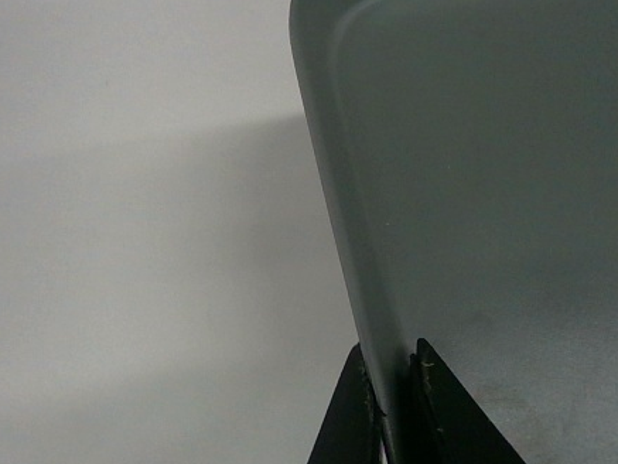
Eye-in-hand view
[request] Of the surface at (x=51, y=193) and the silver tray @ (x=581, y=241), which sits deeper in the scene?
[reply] The surface at (x=51, y=193)
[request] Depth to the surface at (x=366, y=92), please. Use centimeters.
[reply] Roughly 13.4 centimeters
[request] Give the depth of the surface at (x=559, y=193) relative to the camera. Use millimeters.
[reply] Roughly 115 millimeters
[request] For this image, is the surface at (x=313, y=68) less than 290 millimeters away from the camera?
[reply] Yes
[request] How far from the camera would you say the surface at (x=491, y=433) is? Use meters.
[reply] Roughly 0.075 meters
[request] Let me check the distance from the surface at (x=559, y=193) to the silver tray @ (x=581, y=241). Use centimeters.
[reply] Roughly 1.1 centimeters
